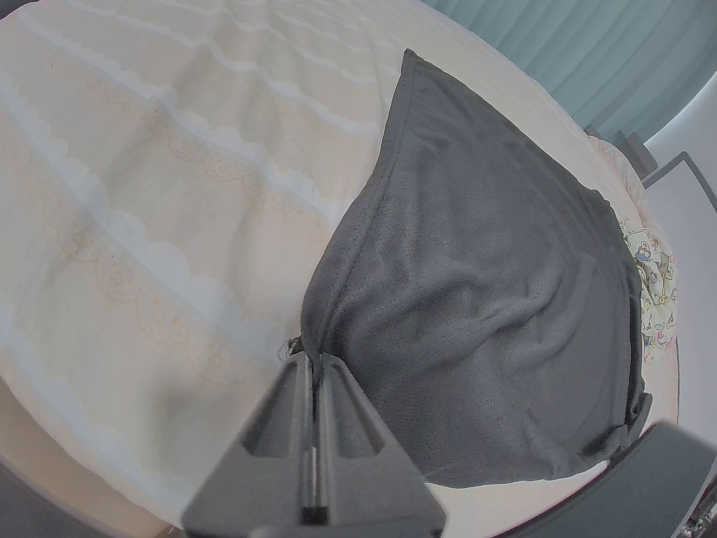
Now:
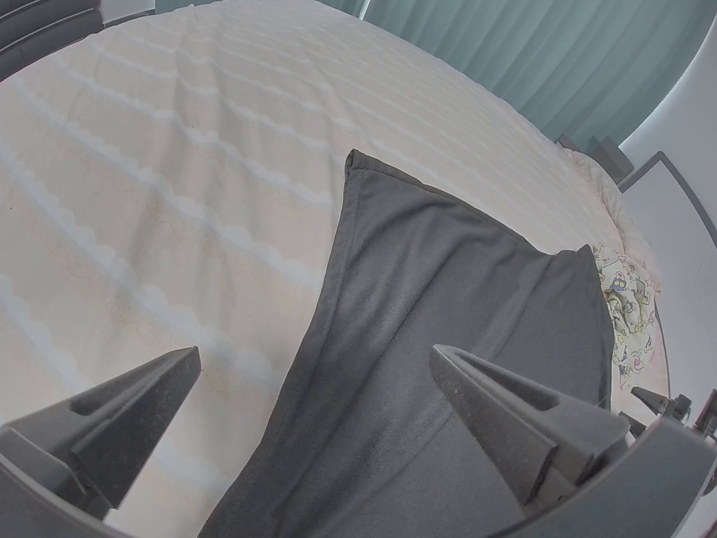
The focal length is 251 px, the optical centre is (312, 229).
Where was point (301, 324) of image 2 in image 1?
[353, 166]
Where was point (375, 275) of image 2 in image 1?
[425, 146]
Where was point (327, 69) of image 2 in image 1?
[366, 10]
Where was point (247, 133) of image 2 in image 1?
[295, 32]
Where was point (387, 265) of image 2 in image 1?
[436, 144]
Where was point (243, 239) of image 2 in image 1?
[294, 93]
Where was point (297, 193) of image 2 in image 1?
[345, 76]
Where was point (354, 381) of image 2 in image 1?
[415, 226]
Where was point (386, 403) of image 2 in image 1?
[449, 261]
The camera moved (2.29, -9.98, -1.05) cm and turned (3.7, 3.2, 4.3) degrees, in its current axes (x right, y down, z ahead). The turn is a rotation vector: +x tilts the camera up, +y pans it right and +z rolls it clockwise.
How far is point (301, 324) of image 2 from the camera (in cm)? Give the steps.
Same point in image 1: (353, 166)
Lens distortion: small
Without the rotation = (353, 166) rotated by (-3.7, -3.2, -4.3) degrees = (334, 181)
Parallax in y = 181 - 324 = -143 px
Pixels from centre = 181 - 229 = -48 px
Depth = (focal length × move down - pixels from centre × move ahead) / parallax = (251 × (-9.98) - (-48) × (-1.05)) / (-143) = (-2504.98 - 50.4) / (-143) = -2555.38 / (-143) = 17.9 cm
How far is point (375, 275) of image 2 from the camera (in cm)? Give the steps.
Same point in image 1: (425, 146)
Lens distortion: too large to triangulate
Depth ≈ 20.8 cm
